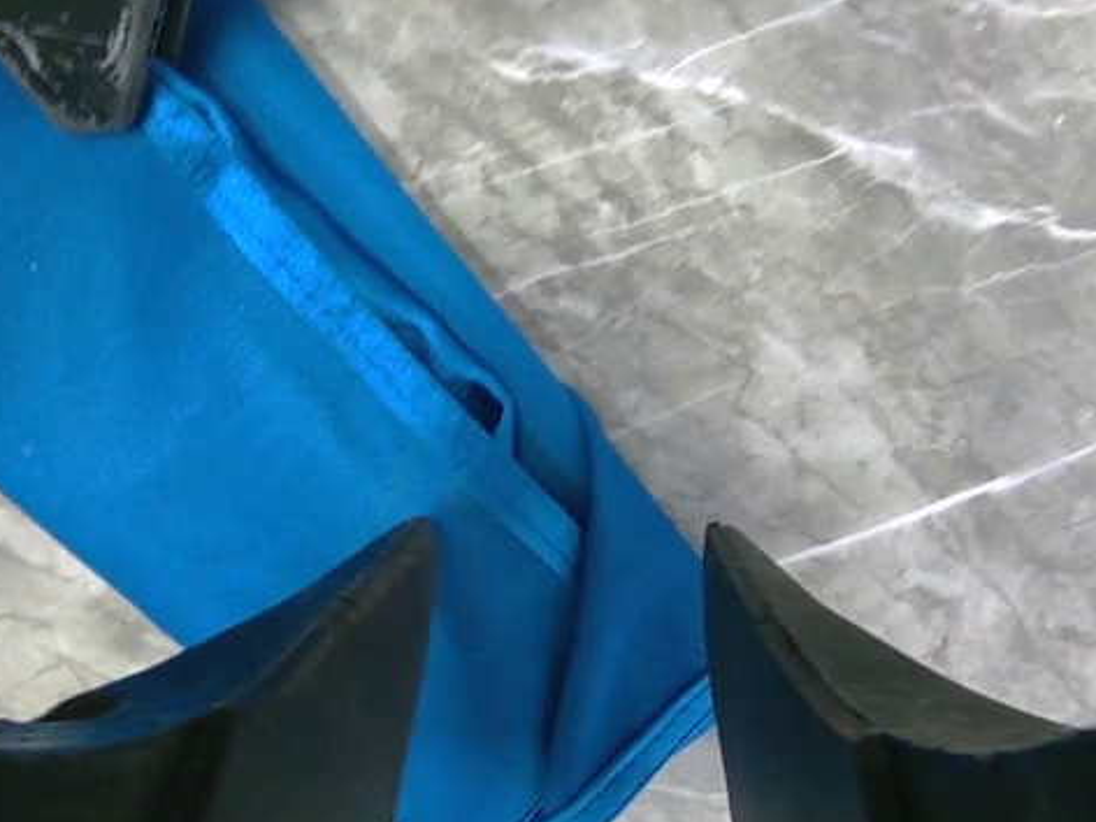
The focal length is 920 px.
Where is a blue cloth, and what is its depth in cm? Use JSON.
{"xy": [193, 328], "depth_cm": 14.9}
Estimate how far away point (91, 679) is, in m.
0.181
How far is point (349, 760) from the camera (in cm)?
10.2
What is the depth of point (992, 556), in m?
0.207
